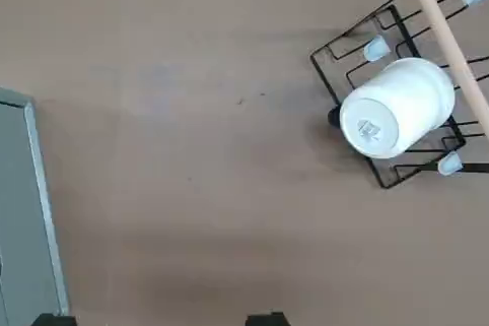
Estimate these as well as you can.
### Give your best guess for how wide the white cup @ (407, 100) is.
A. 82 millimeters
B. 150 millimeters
A. 82 millimeters

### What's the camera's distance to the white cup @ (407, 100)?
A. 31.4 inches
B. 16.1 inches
B. 16.1 inches

